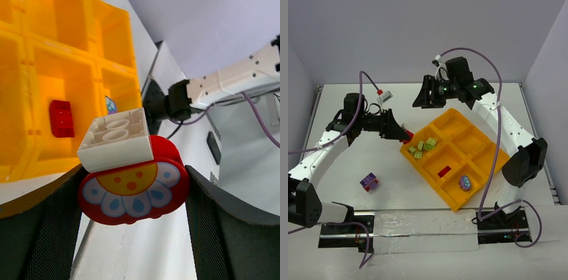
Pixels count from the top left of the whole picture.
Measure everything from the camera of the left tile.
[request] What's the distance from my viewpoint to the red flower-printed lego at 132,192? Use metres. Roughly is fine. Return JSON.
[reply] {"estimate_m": 0.12}
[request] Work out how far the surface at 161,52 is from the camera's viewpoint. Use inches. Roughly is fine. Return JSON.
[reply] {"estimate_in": 29}
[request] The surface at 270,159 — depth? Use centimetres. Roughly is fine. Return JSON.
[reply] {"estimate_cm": 128}
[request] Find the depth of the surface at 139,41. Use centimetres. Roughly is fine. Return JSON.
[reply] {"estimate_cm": 66}
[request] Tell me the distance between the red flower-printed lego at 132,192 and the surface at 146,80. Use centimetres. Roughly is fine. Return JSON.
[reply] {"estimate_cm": 57}
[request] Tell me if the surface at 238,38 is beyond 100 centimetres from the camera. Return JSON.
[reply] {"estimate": false}
